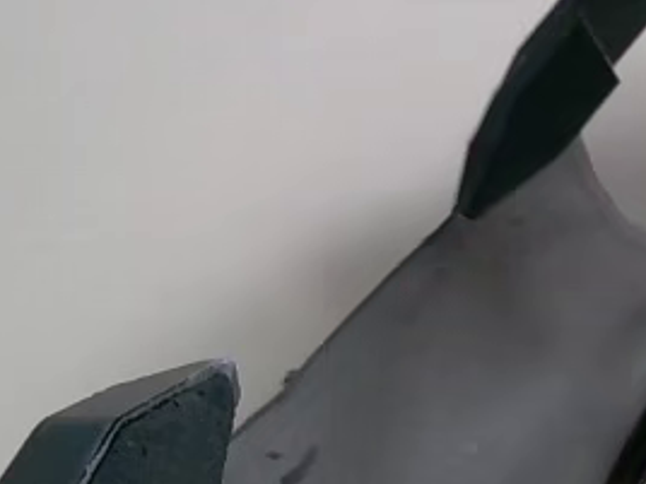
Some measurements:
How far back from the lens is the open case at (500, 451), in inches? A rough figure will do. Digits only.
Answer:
8
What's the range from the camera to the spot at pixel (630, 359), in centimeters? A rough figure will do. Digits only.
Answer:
23
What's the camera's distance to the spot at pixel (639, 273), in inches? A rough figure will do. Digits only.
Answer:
10
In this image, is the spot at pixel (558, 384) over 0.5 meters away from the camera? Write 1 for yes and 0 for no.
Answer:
0
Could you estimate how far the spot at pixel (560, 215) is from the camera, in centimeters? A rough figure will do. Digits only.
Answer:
26
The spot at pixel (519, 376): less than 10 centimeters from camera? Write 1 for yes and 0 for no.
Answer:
0
